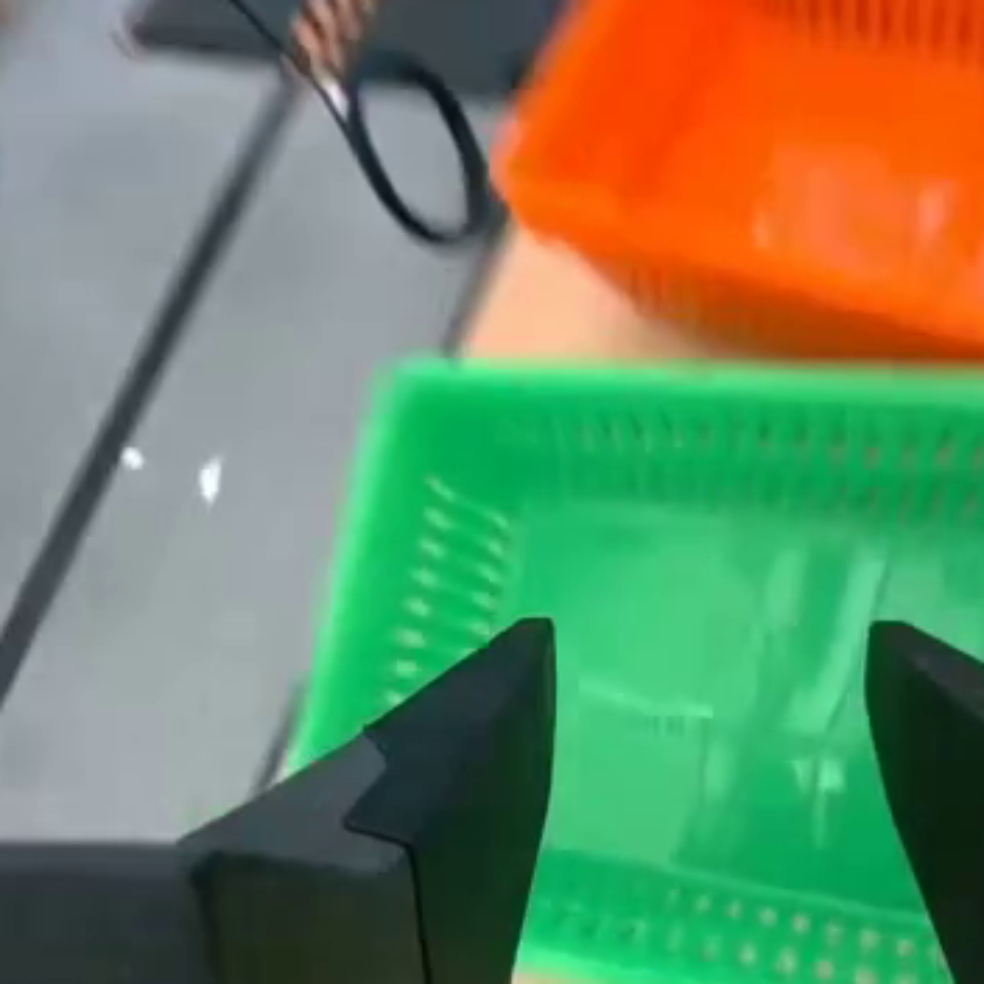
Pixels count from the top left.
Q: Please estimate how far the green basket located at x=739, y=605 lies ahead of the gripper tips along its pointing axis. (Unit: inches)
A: Approximately 4.4 inches.
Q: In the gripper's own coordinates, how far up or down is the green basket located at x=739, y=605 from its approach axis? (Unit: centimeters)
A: 4.5 centimeters down.
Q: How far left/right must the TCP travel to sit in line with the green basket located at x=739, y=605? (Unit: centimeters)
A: 1.7 centimeters to the right.
